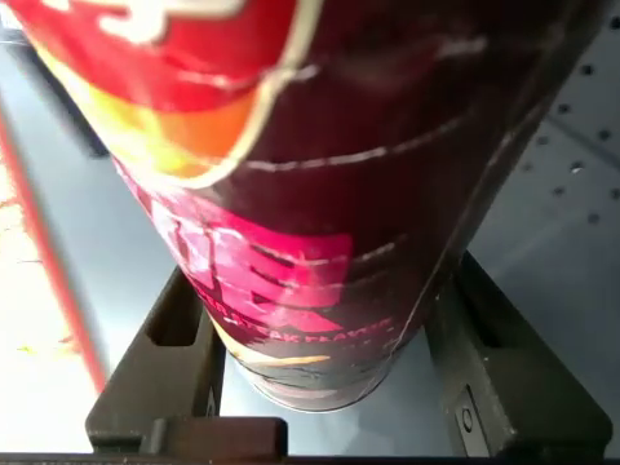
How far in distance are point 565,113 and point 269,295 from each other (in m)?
0.241

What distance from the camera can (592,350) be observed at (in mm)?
257

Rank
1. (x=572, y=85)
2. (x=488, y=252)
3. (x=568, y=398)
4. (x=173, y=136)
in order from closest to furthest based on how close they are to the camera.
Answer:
(x=173, y=136), (x=568, y=398), (x=572, y=85), (x=488, y=252)

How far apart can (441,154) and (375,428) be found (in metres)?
0.224

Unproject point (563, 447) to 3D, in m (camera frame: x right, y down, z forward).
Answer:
(0.042, 0.035, 0.071)

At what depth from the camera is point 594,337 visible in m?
0.260

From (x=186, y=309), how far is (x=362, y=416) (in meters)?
0.173

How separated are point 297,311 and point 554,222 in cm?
27.6

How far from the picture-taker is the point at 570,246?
0.934 feet

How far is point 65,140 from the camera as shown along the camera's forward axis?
14.14 inches

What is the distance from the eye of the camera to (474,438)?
84mm

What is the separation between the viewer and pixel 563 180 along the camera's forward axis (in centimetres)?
26.3

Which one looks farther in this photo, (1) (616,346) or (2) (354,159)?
(1) (616,346)

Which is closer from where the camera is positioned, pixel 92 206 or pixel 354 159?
pixel 354 159

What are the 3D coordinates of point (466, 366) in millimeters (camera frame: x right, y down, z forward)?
(32, 27, 87)

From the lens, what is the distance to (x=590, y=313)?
26.9 cm

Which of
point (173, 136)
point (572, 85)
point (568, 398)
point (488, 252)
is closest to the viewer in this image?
point (173, 136)

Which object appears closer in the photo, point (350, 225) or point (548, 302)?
point (350, 225)

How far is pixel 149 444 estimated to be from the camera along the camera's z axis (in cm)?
6.8

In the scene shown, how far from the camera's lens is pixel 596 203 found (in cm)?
25.6

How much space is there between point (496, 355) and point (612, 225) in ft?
0.742

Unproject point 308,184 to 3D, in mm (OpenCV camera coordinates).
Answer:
(0, -5, 43)

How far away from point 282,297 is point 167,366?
36 mm
